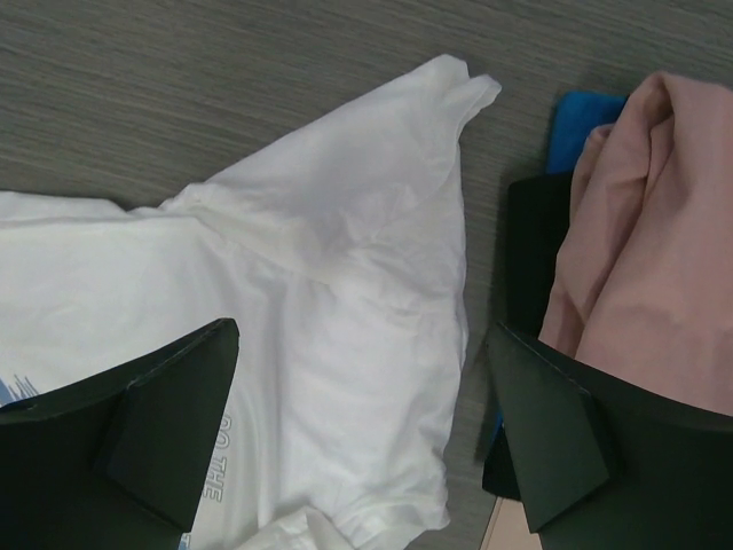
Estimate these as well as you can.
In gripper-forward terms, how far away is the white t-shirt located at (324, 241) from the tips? Projected onto the approach axis, the distance from the fingertips to the white t-shirt located at (324, 241) comes to 7.5 centimetres.
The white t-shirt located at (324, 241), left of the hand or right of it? The lateral correction needed for the white t-shirt located at (324, 241) is to the left.
